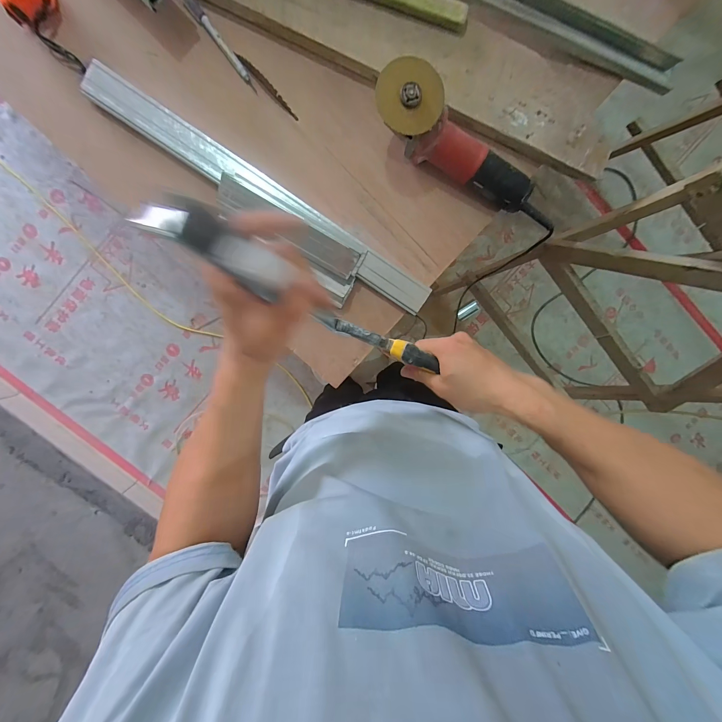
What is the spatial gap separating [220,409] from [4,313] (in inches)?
63.10

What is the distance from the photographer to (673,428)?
4.585 ft

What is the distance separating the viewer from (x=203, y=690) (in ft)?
0.53

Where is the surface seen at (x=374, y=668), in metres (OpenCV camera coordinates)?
(0.007, 0.156, 0.155)

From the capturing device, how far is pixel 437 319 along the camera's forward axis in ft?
4.16

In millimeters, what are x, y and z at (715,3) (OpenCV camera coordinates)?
(1260, -1270, 1084)

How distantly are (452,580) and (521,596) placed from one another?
4.1cm

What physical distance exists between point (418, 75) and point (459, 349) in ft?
1.26

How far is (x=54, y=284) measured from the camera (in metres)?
1.22

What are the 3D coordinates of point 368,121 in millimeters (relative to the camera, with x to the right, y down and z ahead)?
(11, -390, 498)

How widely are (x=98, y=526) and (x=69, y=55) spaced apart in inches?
50.94

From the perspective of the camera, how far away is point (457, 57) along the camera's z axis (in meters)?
0.47

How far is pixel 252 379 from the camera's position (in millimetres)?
279

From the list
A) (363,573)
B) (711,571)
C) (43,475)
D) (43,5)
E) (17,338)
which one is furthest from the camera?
(17,338)

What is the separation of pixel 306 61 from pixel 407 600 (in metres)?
0.69

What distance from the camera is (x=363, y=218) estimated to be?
0.52 meters

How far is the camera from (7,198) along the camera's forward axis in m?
1.20

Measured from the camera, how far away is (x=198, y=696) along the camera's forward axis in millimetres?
158

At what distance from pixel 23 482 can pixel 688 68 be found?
9.398ft

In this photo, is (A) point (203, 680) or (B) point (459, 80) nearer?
(A) point (203, 680)

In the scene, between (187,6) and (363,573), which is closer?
(363,573)

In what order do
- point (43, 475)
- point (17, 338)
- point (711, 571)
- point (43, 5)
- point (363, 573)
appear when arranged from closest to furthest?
point (363, 573) < point (711, 571) < point (43, 5) < point (43, 475) < point (17, 338)

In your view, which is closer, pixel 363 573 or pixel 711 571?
pixel 363 573
